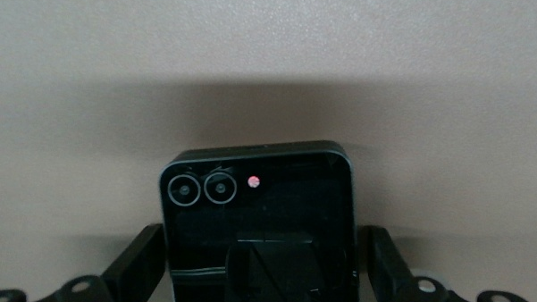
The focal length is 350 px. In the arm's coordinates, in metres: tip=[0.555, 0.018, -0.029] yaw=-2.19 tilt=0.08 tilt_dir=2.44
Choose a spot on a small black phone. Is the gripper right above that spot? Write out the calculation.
Small black phone: at (260, 218)
Going straight down, the gripper lands at: (267, 235)
Gap right in the image ≈ 0.000 m
Gap up in the image ≈ 0.027 m
Image right, in the arm's axes = (cos(yaw), sin(yaw)) = (cos(-2.19), sin(-2.19)) = (-0.580, -0.814)
Image up, in the arm's axes = (-sin(yaw), cos(yaw)) = (0.814, -0.580)
Move = gap right * image right + gap up * image up = 0.000 * (-0.580, -0.814) + 0.027 * (0.814, -0.580) = (0.022, -0.016) m
New position = tip + move = (0.555, 0.018) + (0.022, -0.016) = (0.577, 0.002) m
Length of the move = sqrt(0.022^2 + (-0.016)^2) = 0.027 m
Lined up (within 0.02 m)? 0.027 >= 0.02, so no
